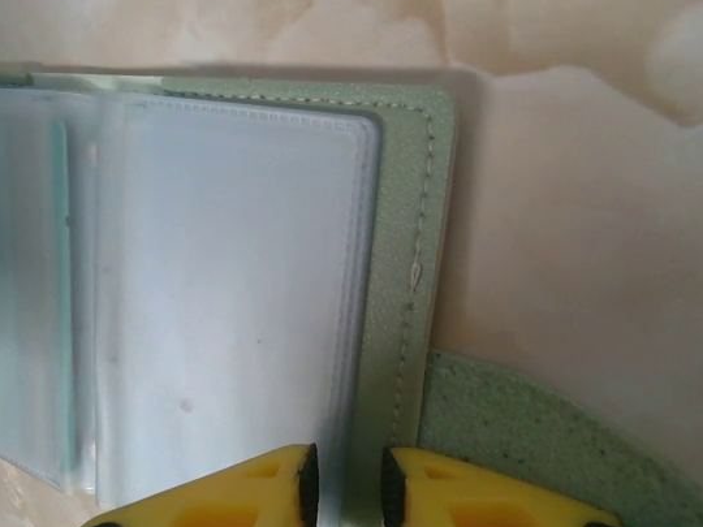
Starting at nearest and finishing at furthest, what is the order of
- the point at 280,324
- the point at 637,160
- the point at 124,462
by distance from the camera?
the point at 637,160 < the point at 280,324 < the point at 124,462

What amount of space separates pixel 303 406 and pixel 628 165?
6.5 centimetres

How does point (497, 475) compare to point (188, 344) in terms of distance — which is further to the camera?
point (188, 344)

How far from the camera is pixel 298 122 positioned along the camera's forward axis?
87mm

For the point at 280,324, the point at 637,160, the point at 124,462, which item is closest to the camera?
the point at 637,160

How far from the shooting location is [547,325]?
7.8 cm

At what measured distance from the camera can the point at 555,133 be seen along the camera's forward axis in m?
0.074

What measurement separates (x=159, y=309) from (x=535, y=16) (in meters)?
0.086

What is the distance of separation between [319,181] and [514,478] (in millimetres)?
58

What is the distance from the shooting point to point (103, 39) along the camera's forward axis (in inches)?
4.35

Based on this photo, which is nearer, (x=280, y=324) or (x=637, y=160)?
(x=637, y=160)

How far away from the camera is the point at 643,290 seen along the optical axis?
0.072 meters

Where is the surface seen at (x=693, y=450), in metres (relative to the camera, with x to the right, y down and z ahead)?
(0.049, 0.027, 0.072)

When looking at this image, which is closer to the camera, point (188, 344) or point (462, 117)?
point (462, 117)

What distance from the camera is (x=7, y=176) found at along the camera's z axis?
122 millimetres

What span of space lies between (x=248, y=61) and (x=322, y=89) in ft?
0.058

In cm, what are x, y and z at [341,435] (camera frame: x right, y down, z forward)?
(-0.2, 3.1, 9.1)

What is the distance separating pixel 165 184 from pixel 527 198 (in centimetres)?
6.8

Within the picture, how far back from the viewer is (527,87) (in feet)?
0.245

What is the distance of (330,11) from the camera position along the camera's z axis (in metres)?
0.087

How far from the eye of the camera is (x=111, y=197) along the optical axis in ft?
0.355

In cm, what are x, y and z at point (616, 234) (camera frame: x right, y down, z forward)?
(3.8, -0.4, 7.2)

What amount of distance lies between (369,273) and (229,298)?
0.029 metres
